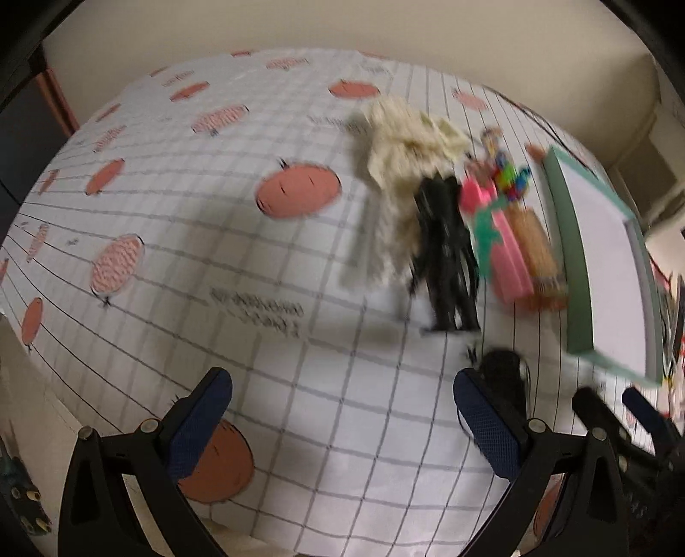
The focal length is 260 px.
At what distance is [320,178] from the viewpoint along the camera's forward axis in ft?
0.67

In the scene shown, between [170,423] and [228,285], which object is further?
[228,285]

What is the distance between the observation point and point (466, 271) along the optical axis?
142 millimetres

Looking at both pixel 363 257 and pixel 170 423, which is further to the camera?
pixel 363 257

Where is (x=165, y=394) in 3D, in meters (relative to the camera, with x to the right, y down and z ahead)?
(-0.116, 0.066, 0.137)

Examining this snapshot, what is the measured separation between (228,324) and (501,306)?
19.3 centimetres

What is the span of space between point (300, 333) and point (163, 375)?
10.1 cm

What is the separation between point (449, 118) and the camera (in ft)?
0.86

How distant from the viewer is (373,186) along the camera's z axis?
0.20 m

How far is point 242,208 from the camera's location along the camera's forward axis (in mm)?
191

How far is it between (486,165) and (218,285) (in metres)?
0.26

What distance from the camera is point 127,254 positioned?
6.78 inches

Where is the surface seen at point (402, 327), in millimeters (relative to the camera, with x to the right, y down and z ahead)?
(38, 20, 163)

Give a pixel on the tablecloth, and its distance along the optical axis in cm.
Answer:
[214,214], 18.8 cm

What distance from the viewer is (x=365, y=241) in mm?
184

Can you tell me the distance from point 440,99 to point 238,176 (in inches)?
12.09

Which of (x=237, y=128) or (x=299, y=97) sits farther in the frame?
(x=299, y=97)

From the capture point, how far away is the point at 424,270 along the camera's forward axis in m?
0.15
